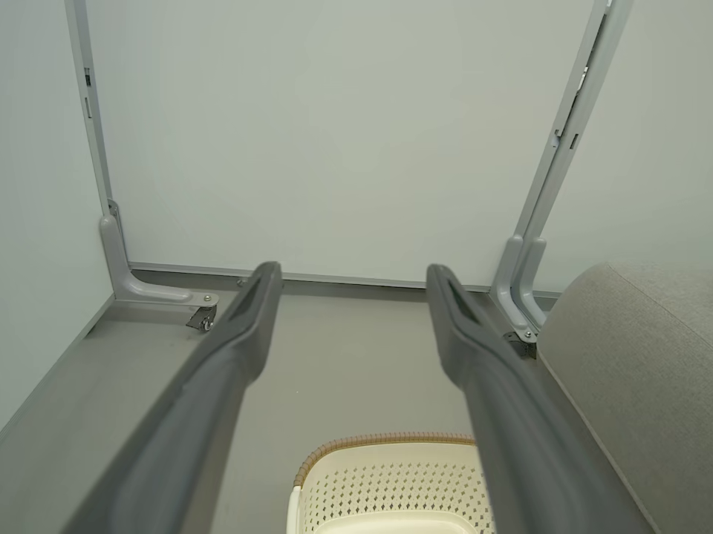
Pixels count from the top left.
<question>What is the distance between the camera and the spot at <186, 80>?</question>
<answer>~676 mm</answer>
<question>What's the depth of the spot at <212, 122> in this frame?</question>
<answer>~722 mm</answer>
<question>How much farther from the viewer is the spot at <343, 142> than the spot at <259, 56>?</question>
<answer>~102 mm</answer>
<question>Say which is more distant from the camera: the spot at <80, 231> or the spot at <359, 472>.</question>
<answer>the spot at <80, 231></answer>
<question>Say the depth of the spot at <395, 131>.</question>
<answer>~777 mm</answer>
